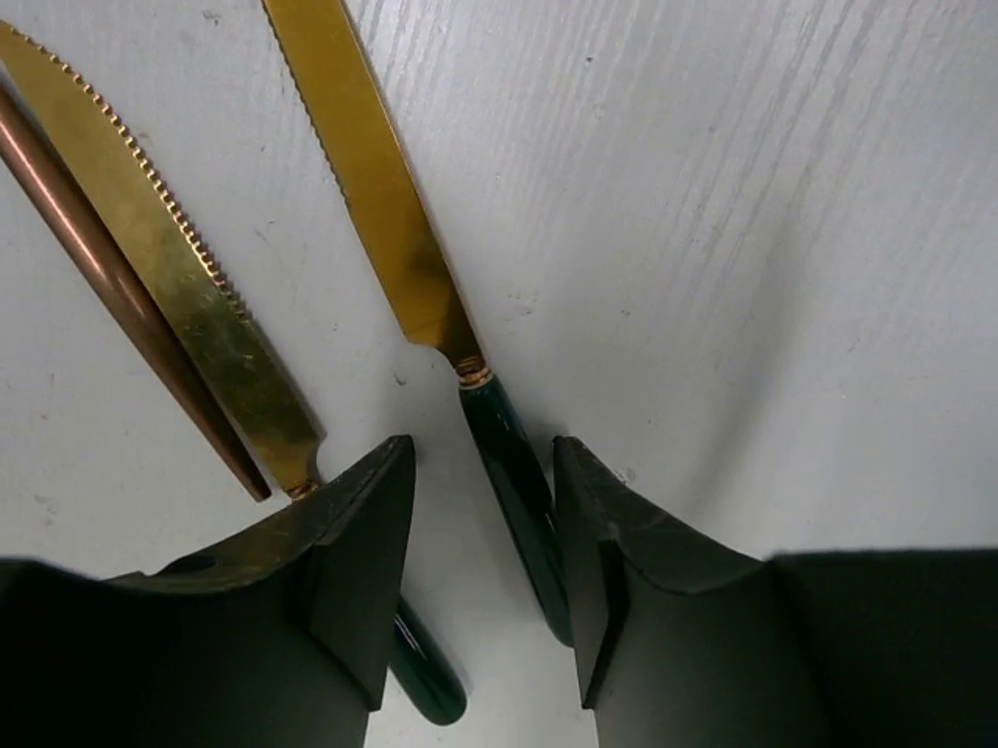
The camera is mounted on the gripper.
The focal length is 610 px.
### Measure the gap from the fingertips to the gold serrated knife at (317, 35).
Measured at the fingertips, my distance to the gold serrated knife at (317, 35) is 9.4 centimeters.

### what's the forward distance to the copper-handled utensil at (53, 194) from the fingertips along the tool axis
The gripper's remaining advance to be level with the copper-handled utensil at (53, 194) is 2.7 centimeters.

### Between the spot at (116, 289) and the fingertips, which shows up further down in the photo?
The fingertips are further down in the photo.

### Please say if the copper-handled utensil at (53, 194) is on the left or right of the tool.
In this image, the copper-handled utensil at (53, 194) sits on the gripper's left.

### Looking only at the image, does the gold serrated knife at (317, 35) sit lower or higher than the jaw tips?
In the image, the gold serrated knife at (317, 35) appears higher than the jaw tips.

